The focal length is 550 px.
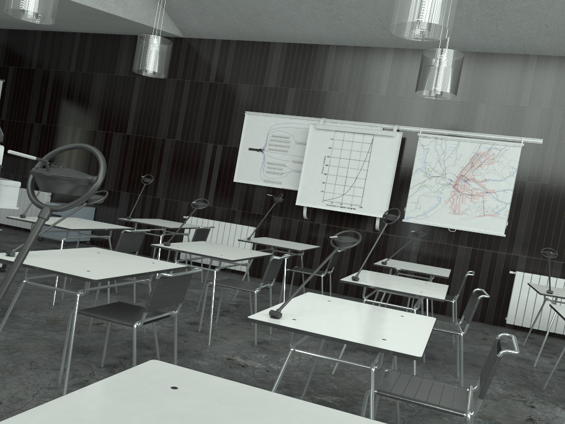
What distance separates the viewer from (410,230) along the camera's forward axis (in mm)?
6930

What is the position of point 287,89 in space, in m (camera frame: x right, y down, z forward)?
(0.07, -1.67, 7.54)

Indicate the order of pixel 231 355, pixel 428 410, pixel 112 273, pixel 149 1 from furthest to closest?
pixel 149 1 > pixel 231 355 > pixel 428 410 > pixel 112 273

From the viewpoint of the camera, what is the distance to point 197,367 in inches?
139

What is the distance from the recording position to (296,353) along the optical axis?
13.7 ft

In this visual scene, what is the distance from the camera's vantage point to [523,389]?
4.12 meters

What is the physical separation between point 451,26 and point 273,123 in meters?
4.44

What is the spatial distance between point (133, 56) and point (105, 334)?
5.59 metres

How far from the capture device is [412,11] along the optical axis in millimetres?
3173

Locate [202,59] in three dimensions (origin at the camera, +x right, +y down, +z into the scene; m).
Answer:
(-1.16, -2.21, 7.99)

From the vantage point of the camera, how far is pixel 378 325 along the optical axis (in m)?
2.45

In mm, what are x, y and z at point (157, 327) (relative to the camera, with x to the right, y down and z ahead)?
(-987, 908, 4320)

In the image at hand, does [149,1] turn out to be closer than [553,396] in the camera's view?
No

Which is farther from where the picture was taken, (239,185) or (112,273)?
(239,185)

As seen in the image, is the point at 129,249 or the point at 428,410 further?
the point at 129,249

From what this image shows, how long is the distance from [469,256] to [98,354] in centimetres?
472

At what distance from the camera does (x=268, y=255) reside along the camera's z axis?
15.3 ft

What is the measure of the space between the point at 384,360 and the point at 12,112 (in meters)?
7.58

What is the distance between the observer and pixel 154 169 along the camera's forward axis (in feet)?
26.7

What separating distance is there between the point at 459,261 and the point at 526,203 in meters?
1.02

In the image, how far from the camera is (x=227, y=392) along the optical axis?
138cm

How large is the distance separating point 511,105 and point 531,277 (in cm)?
204

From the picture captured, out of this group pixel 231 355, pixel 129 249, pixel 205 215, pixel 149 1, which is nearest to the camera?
pixel 231 355
